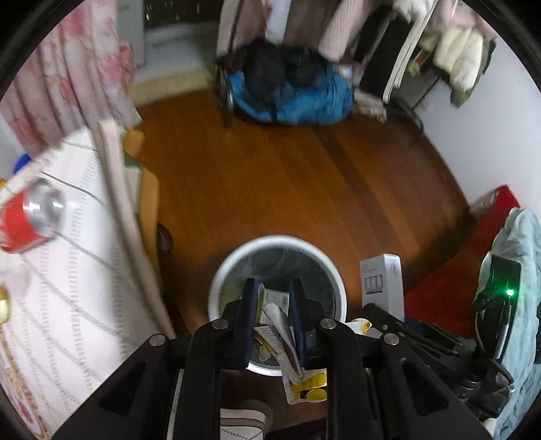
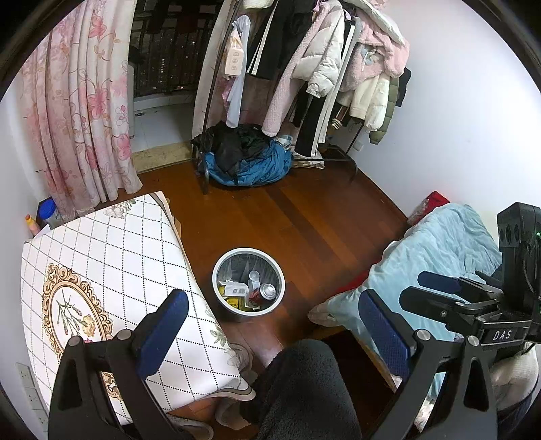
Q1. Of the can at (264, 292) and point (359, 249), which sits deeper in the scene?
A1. Point (359, 249) sits farther back.

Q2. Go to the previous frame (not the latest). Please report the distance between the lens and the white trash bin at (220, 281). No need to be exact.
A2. Roughly 319 mm from the viewpoint.

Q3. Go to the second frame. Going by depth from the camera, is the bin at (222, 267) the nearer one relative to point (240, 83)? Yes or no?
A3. yes

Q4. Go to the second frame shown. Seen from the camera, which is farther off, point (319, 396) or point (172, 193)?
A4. My answer is point (172, 193).

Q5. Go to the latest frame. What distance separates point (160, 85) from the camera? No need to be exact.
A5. Its depth is about 1716 mm.

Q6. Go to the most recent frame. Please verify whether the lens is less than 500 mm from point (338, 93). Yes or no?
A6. no

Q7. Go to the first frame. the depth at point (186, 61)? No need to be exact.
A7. About 955 mm.

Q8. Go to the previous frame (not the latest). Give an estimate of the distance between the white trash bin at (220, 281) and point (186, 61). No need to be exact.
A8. I'd say 1446 mm.

